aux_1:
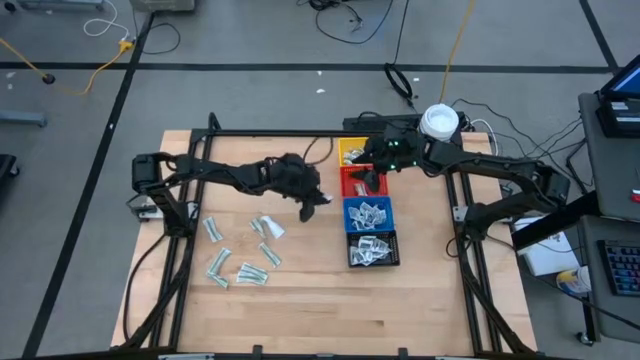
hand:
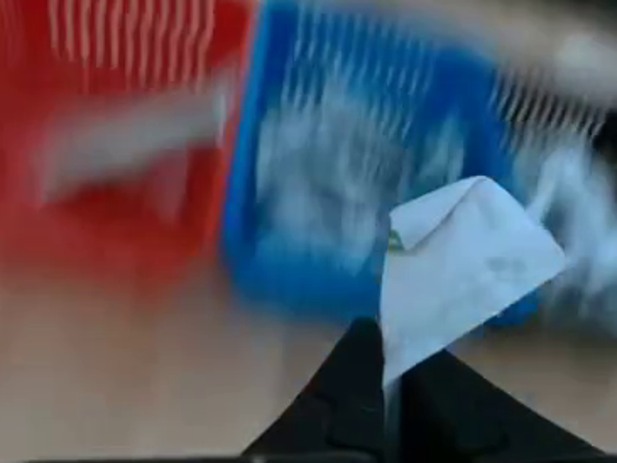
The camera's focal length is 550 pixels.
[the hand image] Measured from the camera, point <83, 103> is 25.7 cm away.
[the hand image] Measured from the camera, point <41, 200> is 22.3 cm away.
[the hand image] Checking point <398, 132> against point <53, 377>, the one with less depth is point <53, 377>.
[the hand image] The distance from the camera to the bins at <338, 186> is 24.7 cm.
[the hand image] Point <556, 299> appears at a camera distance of 24.0 cm.
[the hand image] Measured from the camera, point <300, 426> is 6.4 cm away.
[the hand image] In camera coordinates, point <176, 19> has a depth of 26.3 cm.
